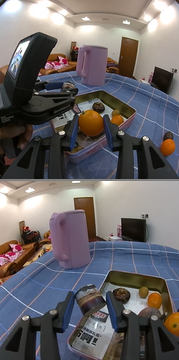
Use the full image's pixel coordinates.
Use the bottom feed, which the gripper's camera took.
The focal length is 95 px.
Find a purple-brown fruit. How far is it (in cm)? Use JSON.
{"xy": [149, 312], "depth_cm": 11.8}
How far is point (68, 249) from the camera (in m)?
0.323
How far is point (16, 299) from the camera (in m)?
0.198
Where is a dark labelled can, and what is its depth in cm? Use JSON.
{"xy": [90, 301], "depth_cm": 10.4}
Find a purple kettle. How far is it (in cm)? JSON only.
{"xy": [70, 239], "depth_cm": 31.0}
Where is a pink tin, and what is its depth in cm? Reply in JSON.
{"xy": [136, 277], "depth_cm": 21.7}
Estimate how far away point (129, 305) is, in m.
0.186
